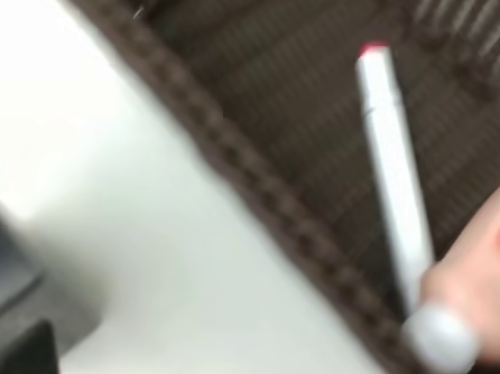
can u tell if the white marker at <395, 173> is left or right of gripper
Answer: right
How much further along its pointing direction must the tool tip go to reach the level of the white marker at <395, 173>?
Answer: 212 millimetres
